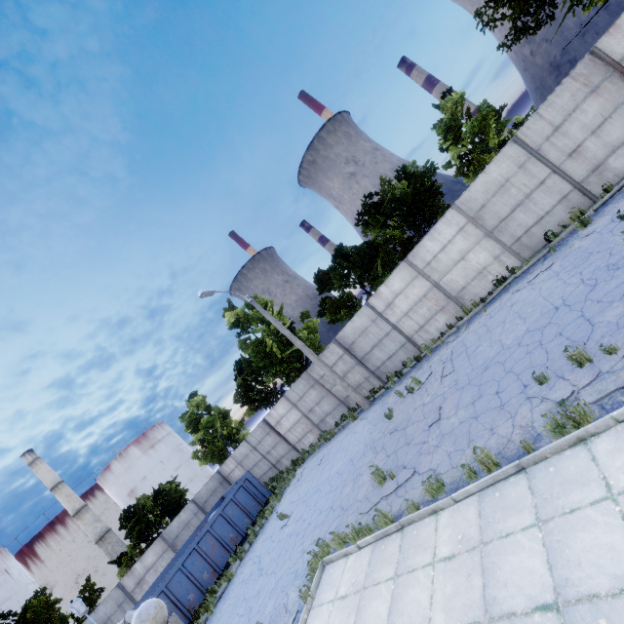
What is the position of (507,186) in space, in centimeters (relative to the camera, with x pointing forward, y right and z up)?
(1191, 746, 478)

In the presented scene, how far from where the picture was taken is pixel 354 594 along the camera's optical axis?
645 cm

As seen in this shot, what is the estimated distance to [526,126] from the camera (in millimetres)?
11094

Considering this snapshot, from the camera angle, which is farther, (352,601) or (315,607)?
(315,607)

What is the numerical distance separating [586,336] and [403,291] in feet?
29.0

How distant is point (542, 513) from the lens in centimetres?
438

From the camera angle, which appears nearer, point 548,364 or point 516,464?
point 516,464

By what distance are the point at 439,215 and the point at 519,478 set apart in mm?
14912

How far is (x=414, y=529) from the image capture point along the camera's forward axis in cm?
635

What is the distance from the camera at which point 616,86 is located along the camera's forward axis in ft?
32.6

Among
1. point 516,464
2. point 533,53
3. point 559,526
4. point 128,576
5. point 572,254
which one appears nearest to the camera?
point 559,526

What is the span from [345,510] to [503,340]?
705 cm

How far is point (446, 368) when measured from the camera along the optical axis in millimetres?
11312

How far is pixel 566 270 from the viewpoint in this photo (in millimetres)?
9148

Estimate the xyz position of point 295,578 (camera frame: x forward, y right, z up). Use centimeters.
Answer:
(910, -47, -778)

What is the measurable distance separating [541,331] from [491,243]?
20.3 ft

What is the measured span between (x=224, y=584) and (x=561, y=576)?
637 inches

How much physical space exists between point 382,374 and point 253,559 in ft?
33.8

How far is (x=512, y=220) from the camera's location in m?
12.2

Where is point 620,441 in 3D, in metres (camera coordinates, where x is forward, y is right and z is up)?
(4.21, 4.17, -1.75)

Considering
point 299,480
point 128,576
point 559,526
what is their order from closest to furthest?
point 559,526, point 299,480, point 128,576

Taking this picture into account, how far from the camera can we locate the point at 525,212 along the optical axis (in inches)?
472

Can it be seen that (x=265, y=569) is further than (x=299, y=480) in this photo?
No
